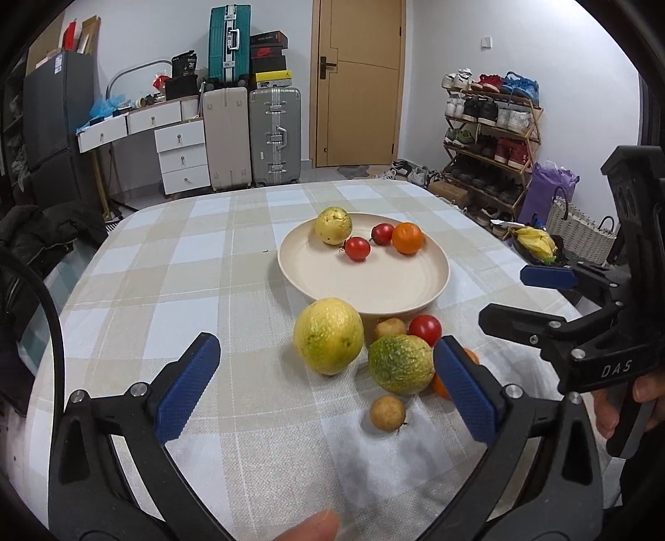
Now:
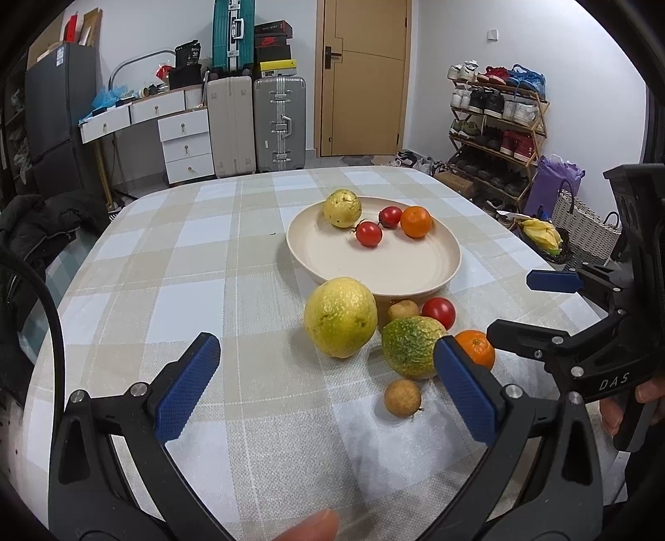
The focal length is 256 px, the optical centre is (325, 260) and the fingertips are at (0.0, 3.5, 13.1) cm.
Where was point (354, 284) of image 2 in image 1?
[340, 304]
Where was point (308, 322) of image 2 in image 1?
[297, 341]
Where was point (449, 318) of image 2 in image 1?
[435, 335]
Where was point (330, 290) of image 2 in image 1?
[317, 311]
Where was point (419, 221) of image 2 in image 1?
[411, 238]
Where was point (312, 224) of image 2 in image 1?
[304, 241]
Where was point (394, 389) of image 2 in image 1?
[378, 405]
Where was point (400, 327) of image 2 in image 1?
[385, 346]
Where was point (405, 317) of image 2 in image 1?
[390, 336]
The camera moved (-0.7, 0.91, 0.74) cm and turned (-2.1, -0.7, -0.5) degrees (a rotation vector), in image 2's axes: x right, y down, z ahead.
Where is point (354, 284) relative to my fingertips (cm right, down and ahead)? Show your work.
In image 1: (340, 304)
Lens distortion: small
Corrected for the turn = (340, 304) rotated by (2.1, 0.7, 0.5) degrees = (343, 295)
Parallax in x = 343 − 354 = -11 px
Pixels from centre = 343 − 325 = 18 px
Depth = (focal length × move right − pixels from centre × move ahead) / parallax = (256 × (-0.7) − 18 × 0.74) / (-11) = (-179.2 − 13.32) / (-11) = -192.52 / (-11) = 17.5 cm
Right of the camera = (x − centre x) × depth / focal length = (354 − 325) × 17.5 / 256 = 2.0 cm
Down from the camera = (y − centre y) × depth / focal length = (284 − 260) × 17.5 / 256 = 1.6 cm
Offset = (right, down, depth) − fingertips = (2.0, 1.6, 17.5) − (0.0, 3.5, 13.1) = (2.0, -1.9, 4.4) cm
Would closing now pinch that exact spot? no
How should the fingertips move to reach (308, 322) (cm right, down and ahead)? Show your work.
In image 1: (297, 341)
Lens distortion: small
Corrected for the turn = (297, 341) rotated by (2.1, 0.7, 0.5) degrees = (300, 330)
Parallax in x = 300 − 308 = -8 px, too small to triangulate
Estimated depth ≈ 17.3 cm
Right of the camera = (x − centre x) × depth / focal length = (308 − 325) × 17.3 / 256 = -1.1 cm
Down from the camera = (y − centre y) × depth / focal length = (322 − 260) × 17.3 / 256 = 4.2 cm
Offset = (right, down, depth) − fingertips = (-1.1, 4.2, 17.3) − (0.0, 3.5, 13.1) = (-1.1, 0.7, 4.2) cm
Would closing now pinch that exact spot? no
